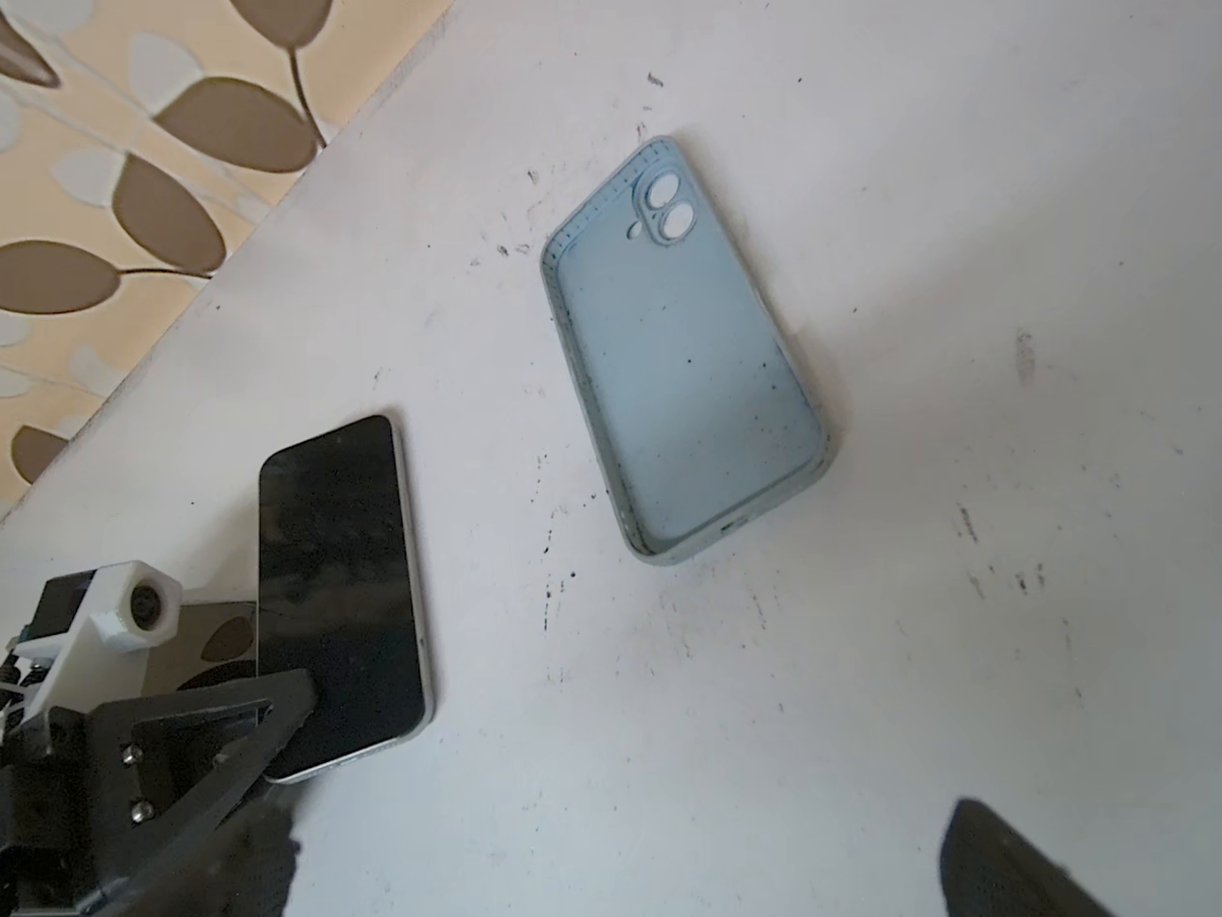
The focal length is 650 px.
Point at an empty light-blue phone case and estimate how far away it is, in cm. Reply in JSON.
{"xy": [688, 355], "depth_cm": 23.4}
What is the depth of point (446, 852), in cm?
23.7
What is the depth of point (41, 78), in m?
0.429
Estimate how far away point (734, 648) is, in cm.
19.6
